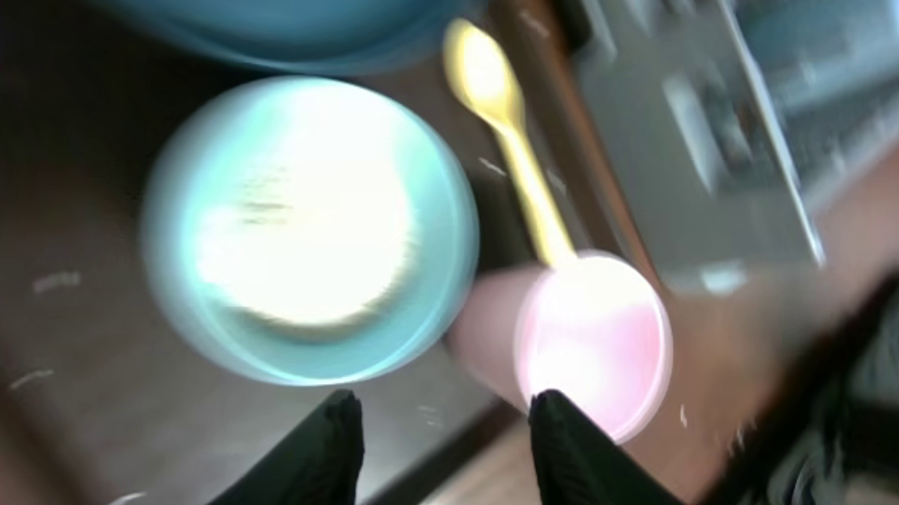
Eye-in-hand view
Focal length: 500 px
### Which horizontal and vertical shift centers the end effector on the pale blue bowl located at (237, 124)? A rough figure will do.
0.08 meters left and 0.03 meters up in the gripper's frame.

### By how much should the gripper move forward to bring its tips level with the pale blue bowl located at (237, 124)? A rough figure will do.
0.12 meters along the approach axis.

